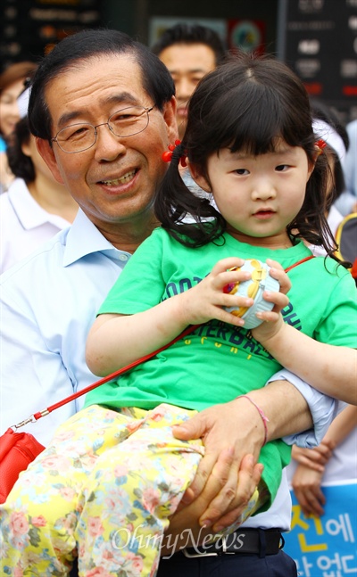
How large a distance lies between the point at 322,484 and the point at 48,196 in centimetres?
294

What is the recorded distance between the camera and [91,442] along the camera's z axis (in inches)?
167

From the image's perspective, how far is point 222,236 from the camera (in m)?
4.78

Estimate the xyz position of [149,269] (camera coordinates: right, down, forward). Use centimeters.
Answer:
(-8, -5, 472)

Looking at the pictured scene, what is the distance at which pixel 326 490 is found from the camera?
6.89 meters

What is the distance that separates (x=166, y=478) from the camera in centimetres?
393

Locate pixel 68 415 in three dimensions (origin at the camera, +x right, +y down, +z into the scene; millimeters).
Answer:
(-335, 386, 5230)

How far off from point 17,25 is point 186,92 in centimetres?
1034

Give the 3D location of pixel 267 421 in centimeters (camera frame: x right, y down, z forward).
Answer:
(23, 34, 441)

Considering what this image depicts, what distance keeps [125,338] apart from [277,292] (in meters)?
0.53

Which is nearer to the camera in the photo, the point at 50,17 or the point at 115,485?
the point at 115,485

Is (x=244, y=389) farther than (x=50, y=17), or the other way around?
(x=50, y=17)

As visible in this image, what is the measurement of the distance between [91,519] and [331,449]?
3206 mm

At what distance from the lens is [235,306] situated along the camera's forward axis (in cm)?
418

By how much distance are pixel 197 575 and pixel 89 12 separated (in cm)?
1681

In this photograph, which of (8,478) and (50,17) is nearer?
(8,478)

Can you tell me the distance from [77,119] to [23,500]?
6.11 ft

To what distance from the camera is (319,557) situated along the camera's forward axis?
6856 mm

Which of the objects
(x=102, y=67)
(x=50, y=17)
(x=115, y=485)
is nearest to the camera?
(x=115, y=485)

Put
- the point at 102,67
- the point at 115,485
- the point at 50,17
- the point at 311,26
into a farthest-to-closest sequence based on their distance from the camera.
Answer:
the point at 50,17 > the point at 311,26 > the point at 102,67 > the point at 115,485

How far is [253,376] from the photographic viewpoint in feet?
15.0

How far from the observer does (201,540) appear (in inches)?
173

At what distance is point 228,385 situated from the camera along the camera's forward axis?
451 cm
